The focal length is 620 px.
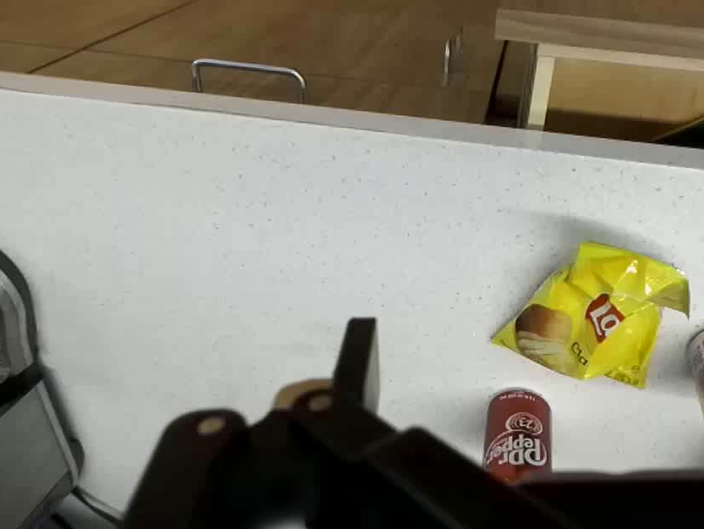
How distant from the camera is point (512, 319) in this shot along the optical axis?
1.603ft

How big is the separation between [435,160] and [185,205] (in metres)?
0.210

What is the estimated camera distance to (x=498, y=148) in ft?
1.360

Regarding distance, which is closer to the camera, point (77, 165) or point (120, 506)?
point (77, 165)

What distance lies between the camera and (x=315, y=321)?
0.548m

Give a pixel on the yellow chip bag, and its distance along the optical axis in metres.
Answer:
[599,319], 0.412 metres

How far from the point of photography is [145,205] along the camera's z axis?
0.527 meters

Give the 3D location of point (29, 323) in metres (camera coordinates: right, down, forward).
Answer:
(-0.306, 0.057, 0.633)

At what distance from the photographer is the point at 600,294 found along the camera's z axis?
1.322ft

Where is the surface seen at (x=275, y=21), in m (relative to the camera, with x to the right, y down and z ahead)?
(-0.096, -0.311, 0.812)

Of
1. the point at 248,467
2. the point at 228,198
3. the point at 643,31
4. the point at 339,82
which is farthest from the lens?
the point at 339,82

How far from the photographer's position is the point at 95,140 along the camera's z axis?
0.505 meters

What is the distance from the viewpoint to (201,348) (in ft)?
1.987

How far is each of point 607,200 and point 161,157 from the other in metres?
0.334

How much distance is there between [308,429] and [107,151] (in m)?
0.455

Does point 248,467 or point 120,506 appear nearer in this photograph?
point 248,467

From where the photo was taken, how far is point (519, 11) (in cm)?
40.8

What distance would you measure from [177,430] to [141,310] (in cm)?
51.5
